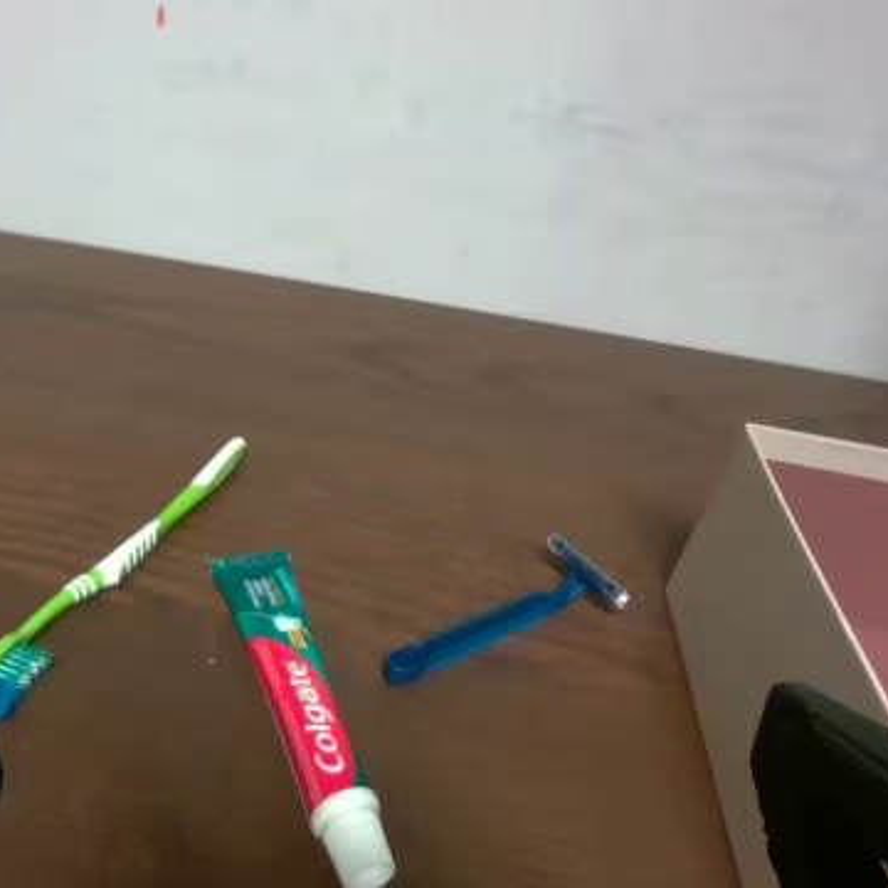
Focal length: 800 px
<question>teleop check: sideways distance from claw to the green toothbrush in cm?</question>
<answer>Best guess: 11.8 cm left.</answer>
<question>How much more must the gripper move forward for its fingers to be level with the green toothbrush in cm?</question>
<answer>Close to 14.6 cm.</answer>
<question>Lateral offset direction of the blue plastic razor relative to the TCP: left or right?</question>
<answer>Looks like right.</answer>
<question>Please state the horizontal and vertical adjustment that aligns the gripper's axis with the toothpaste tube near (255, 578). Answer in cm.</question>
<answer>Move the gripper 4.1 cm left and 11.8 cm down.</answer>
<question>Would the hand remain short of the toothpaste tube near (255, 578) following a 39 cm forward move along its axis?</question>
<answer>no</answer>
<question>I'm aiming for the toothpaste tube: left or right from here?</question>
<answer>Hmm, left.</answer>
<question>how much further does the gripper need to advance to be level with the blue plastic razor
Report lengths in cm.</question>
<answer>Still 18.0 cm.</answer>
